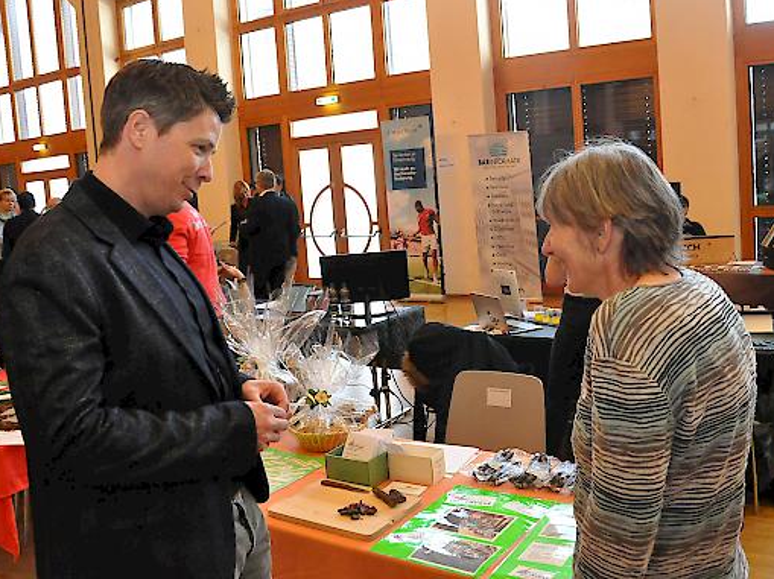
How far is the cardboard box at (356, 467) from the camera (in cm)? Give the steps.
Opposite edges: (324, 462), (388, 470)
Real size: about 17.0 cm
Apparent size = sqrt((388 - 324)^2 + (470 - 462)^2) = 64 px
Focal length: about 800 px
Distance from the camera = focal length * real size / apparent size = 800 * 17.0 / 64 = 212.5 cm
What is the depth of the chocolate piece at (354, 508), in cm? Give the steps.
Opposite edges: (340, 515), (375, 506)
Real size: about 8.7 cm
Apparent size = sqrt((375 - 340)^2 + (515 - 506)^2) = 36 px
Distance from the camera = focal length * real size / apparent size = 800 * 8.7 / 36 = 193.3 cm
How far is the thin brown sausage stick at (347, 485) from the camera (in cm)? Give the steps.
Opposite edges: (320, 481), (369, 490)
Real size: about 13.1 cm
Apparent size = sqrt((369 - 320)^2 + (490 - 481)^2) = 50 px
Distance from the camera = focal length * real size / apparent size = 800 * 13.1 / 50 = 209.6 cm
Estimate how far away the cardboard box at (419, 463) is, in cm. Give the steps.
Opposite edges: (388, 463), (445, 464)
Real size: about 15.3 cm
Apparent size = sqrt((445 - 388)^2 + (464 - 463)^2) = 57 px
Distance from the camera = focal length * real size / apparent size = 800 * 15.3 / 57 = 214.7 cm
